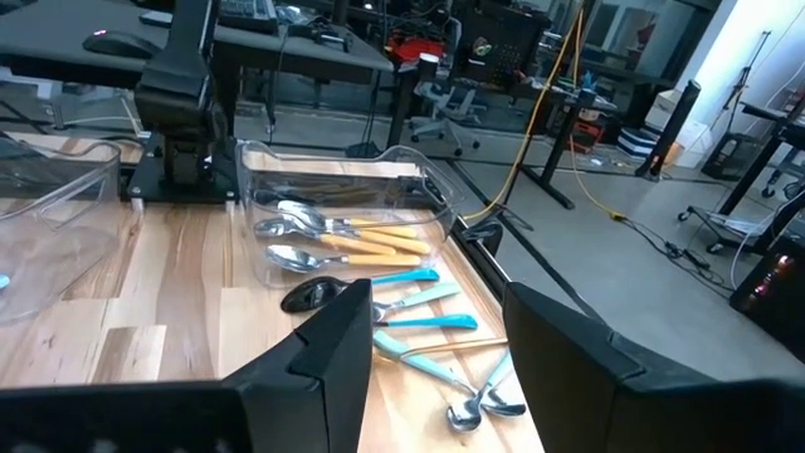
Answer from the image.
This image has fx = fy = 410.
Which way does the silver spoon located at x=289, y=257 slide in the picture if it's pulled away from the light-blue handle located at x=425, y=274, left or right?
a. left
b. right
a

Reading the image from its right edge, does the light-blue handle located at x=425, y=274 come later than the silver spoon located at x=289, y=257?
a. yes
b. no
b

